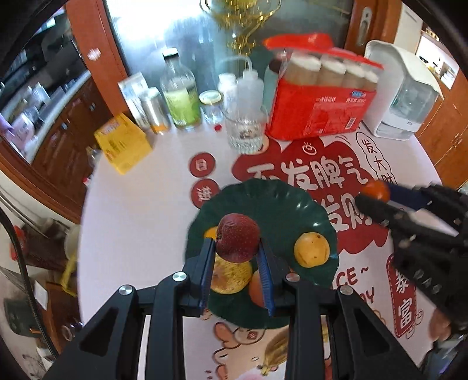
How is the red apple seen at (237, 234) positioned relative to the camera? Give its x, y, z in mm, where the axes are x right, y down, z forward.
(3, 22, 111)
